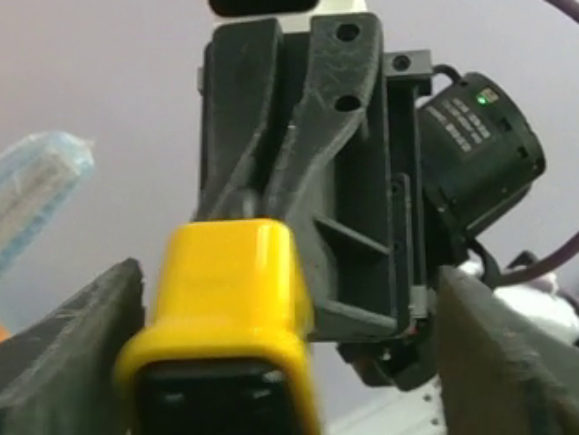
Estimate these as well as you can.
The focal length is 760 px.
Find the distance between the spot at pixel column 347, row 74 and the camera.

about 22.1 cm

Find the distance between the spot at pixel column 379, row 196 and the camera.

about 22.5 cm

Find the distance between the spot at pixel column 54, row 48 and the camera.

about 72.1 cm

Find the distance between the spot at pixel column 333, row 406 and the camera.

about 85.6 cm

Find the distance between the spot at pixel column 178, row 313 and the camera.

about 11.6 cm

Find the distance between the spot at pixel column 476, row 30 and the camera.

about 74.1 cm

